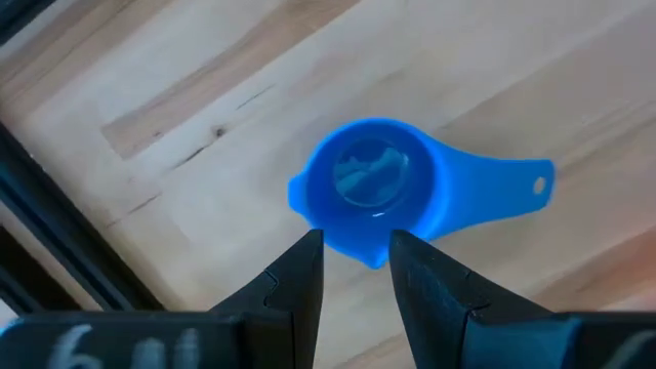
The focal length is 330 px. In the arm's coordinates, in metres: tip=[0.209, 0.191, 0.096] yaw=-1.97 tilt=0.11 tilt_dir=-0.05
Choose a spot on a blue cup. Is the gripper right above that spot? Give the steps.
Blue cup: at (385, 180)
Spot straight below the gripper: (353, 178)
Gap right in the picture: about 0.020 m
Gap up in the picture: about -0.001 m
Picture right, in the arm's axes = (cos(yaw), sin(yaw)) = (cos(-1.97), sin(-1.97)) = (-0.389, -0.921)
Picture up, in the arm's axes = (-sin(yaw), cos(yaw)) = (0.921, -0.389)
Move = gap right * picture right + gap up * picture up = 0.020 * (-0.389, -0.921) + (-0.001) * (0.921, -0.389) = (-0.009, -0.018) m
Goal = tip + move = (0.209, 0.191) + (-0.009, -0.018) = (0.200, 0.173) m
Length of the move = sqrt((-0.009)^2 + (-0.018)^2) = 0.02012 m
Lined up (within 0.02 m)? 0.02012 >= 0.02, so no
